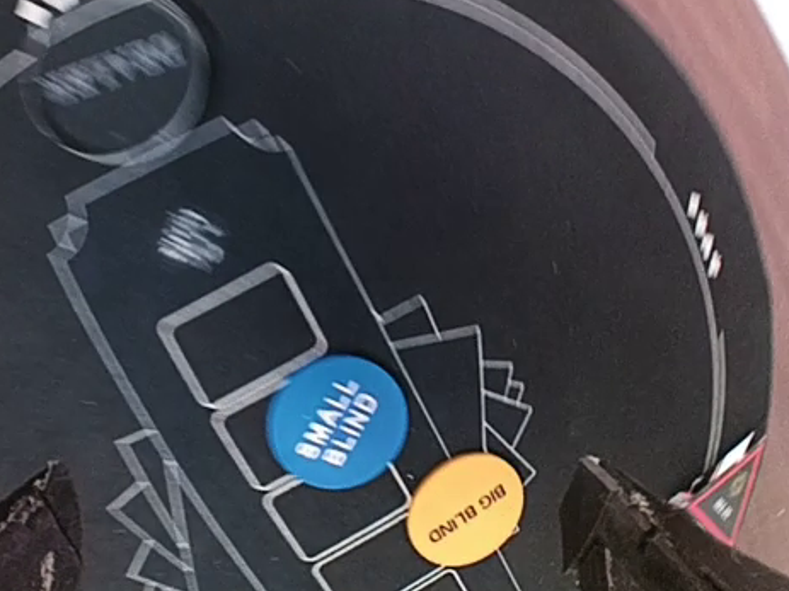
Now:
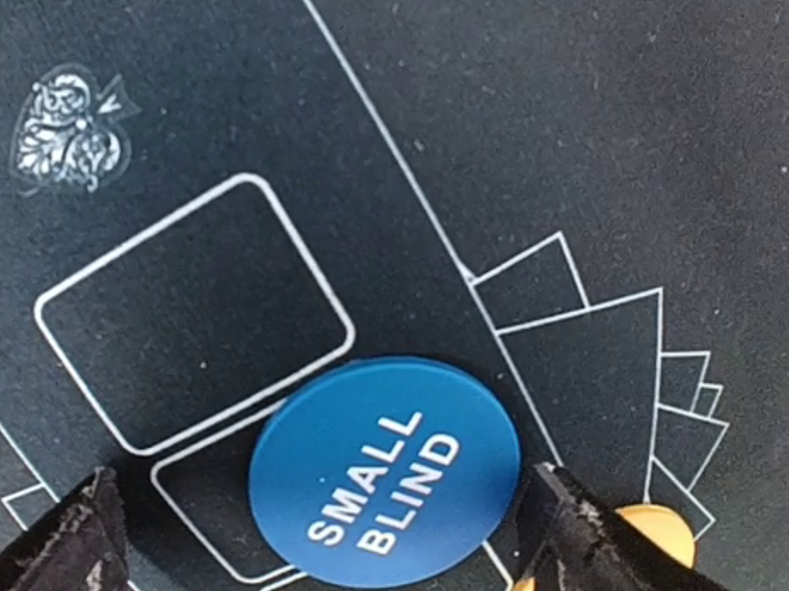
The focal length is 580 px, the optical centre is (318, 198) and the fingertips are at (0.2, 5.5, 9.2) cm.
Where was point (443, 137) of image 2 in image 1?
[366, 249]
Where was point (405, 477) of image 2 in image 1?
[350, 418]
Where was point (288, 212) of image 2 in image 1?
[293, 282]
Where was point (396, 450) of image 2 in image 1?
[345, 403]
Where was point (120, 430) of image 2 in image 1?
[199, 393]
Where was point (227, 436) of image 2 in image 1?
[260, 398]
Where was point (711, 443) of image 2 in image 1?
[522, 419]
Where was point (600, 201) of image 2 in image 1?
[443, 281]
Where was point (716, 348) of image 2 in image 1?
[516, 360]
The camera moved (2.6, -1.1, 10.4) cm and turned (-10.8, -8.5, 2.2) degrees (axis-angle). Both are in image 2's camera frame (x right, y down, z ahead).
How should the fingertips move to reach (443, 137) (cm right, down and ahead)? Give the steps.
Same point in image 1: (366, 249)
Lens distortion: too large to triangulate
Estimated depth ~ 8.9 cm
Right of the camera = (x - centre x) * depth / focal length = (443 - 318) * 8.9 / 580 = 1.9 cm
Down from the camera = (y - centre y) * depth / focal length = (137 - 198) * 8.9 / 580 = -0.9 cm
Offset = (right, down, depth) - fingertips = (1.9, -0.9, 8.9) - (0.2, 5.5, 9.2) = (1.7, -6.4, -0.3) cm
Between the fingers? no
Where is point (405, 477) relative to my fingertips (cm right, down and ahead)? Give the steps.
Same point in image 1: (350, 418)
Lens distortion: large, but it mostly cancels out here
Corrected for the turn = (350, 418) rotated by (10.8, 8.5, -2.2) degrees = (440, 300)
Parallax in y = 300 - 477 = -177 px
Pixels from centre = 300 - 198 = 102 px
Depth = (focal length * move down - pixels from centre * move ahead) / parallax = (580 * (-1.1) - 102 * 10.4) / (-177) = (-638 - 1060.8) / (-177) = -1698.8 / (-177) = 9.6 cm
Right of the camera ~ 1.6 cm
Down from the camera ~ 5.1 cm
Offset = (right, down, depth) - fingertips = (1.6, 5.1, 9.6) - (0.2, 5.5, 9.2) = (1.4, -0.4, 0.4) cm
Between the fingers? maybe
